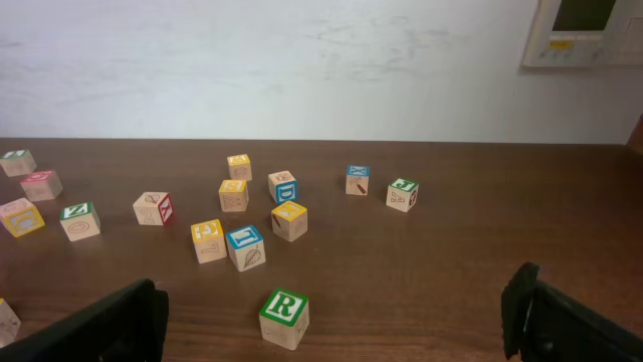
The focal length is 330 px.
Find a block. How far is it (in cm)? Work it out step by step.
Pixel: (284, 316)
Endpoints: (274, 343), (294, 293)
Size in the image = sqrt((294 - 274)**2 + (343 - 293)**2) = 54 px
True size ~ 4.2 cm
Depth = focal length * true size / size in the image = 330 * 4.2 / 54 = 25.7 cm
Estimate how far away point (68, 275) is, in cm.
32.8
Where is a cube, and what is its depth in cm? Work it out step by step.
Pixel: (288, 215)
Endpoints: (289, 201), (289, 240)
Size in the image = 240 - 201 = 39 px
True size ~ 4.5 cm
Depth = focal length * true size / size in the image = 330 * 4.5 / 39 = 38.1 cm
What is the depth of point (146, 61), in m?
0.558
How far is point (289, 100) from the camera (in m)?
0.586
